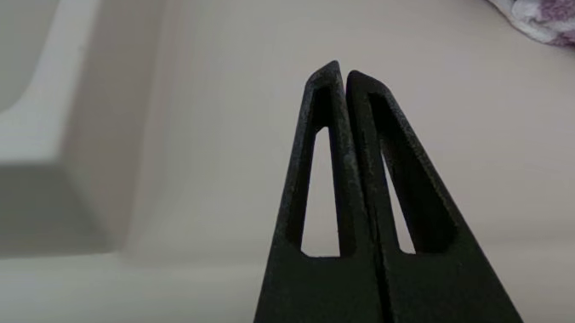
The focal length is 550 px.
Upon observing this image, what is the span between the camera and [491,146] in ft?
0.70

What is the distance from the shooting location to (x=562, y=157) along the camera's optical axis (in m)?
0.21

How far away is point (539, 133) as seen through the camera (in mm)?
213

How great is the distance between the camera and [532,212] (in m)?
0.20

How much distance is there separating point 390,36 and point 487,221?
9.8 cm

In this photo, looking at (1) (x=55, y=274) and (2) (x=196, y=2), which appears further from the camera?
(2) (x=196, y=2)

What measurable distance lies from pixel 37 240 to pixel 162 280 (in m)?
0.04

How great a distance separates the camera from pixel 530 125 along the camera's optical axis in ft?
0.71

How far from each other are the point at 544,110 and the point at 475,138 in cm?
3.3

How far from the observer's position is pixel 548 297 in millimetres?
173

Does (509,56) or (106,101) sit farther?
(509,56)

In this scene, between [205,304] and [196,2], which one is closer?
[205,304]

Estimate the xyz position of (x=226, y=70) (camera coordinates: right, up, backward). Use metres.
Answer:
(-0.027, 0.041, -0.245)

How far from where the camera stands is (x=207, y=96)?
0.24 metres

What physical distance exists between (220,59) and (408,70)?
8.5 centimetres

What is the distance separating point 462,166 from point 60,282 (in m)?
0.15

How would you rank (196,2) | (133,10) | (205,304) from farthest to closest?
1. (196,2)
2. (133,10)
3. (205,304)

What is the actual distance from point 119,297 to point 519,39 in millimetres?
196

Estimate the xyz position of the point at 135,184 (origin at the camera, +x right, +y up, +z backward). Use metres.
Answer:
(-0.058, -0.008, -0.216)

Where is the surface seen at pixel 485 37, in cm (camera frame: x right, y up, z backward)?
(9.1, 5.7, -24.3)

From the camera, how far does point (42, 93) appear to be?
0.17 metres

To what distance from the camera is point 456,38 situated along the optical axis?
244 millimetres

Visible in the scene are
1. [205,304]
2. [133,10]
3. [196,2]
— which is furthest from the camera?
[196,2]
